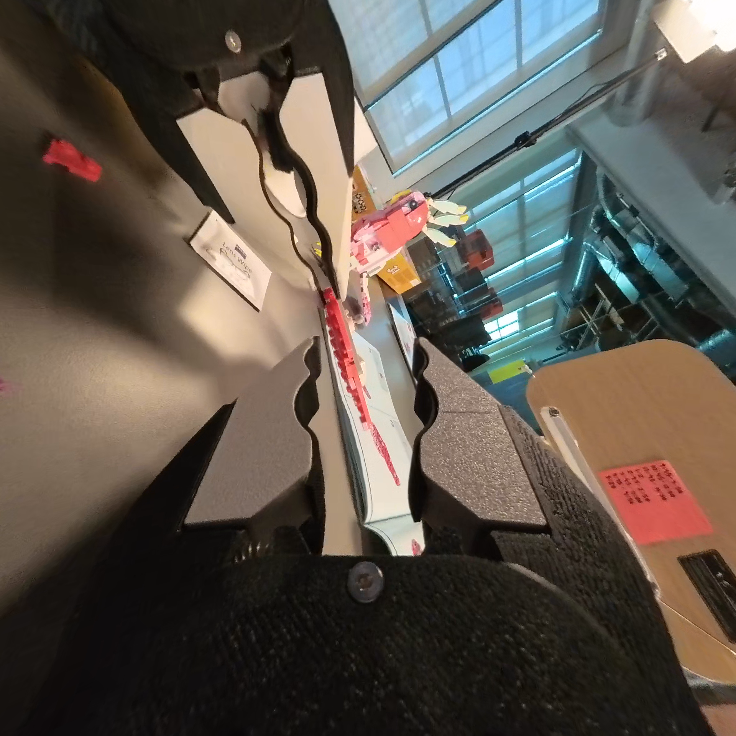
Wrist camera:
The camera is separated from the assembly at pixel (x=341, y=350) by 0.182 m.
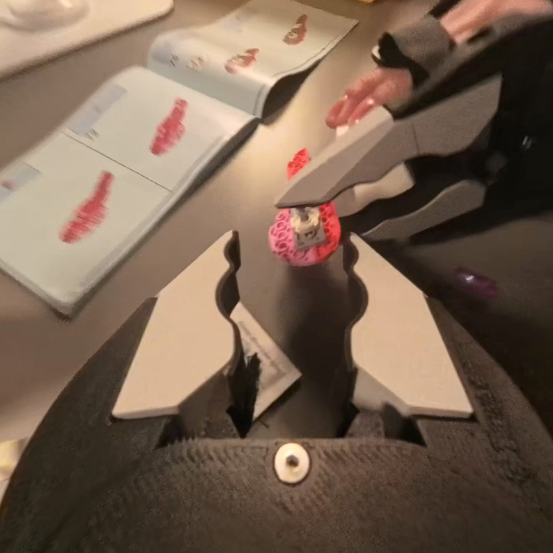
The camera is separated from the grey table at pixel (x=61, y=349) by 0.171 m.
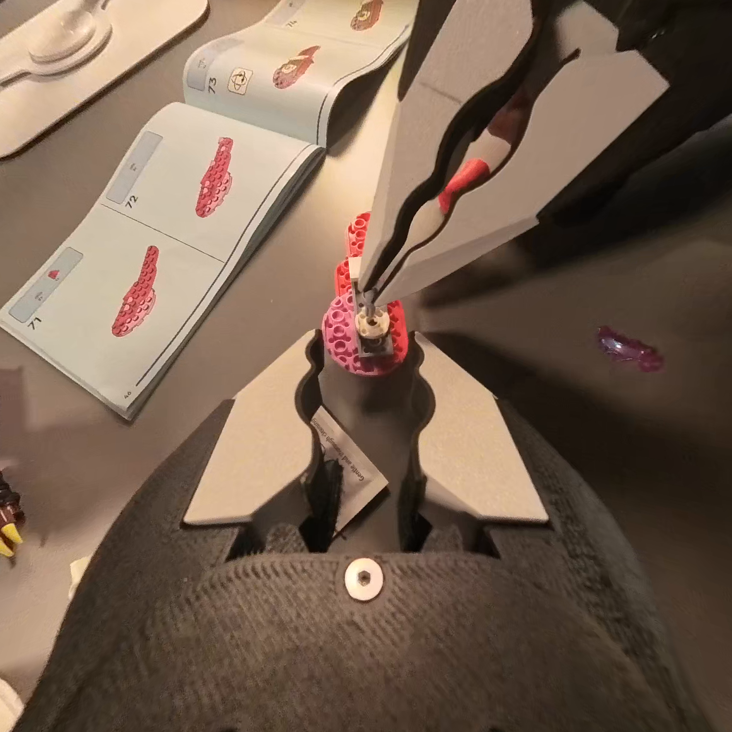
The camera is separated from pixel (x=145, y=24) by 0.272 m.
